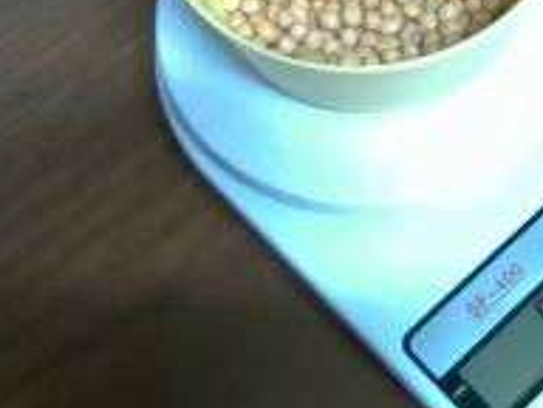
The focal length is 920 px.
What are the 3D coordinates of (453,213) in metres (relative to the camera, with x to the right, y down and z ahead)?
(0.058, 0.003, 0.287)

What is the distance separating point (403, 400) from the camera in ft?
0.946

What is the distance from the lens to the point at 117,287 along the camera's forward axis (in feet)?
1.063

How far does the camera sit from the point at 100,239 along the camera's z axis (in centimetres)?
33.2

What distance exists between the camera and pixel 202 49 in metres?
0.306

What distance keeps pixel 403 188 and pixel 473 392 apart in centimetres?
6.6

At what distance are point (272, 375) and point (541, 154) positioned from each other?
0.113m

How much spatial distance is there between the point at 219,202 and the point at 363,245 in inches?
2.48

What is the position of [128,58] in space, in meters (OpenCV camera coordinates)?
(-0.049, -0.052, 0.362)

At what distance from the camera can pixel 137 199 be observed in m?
0.336

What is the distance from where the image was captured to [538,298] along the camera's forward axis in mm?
275

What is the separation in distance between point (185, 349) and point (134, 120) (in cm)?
8.9

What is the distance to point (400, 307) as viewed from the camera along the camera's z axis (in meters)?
0.279

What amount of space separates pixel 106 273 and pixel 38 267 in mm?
23

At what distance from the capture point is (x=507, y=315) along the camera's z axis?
27.4cm

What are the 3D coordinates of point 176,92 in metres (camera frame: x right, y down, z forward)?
(-0.027, -0.034, 0.307)

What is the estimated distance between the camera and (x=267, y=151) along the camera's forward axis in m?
0.291
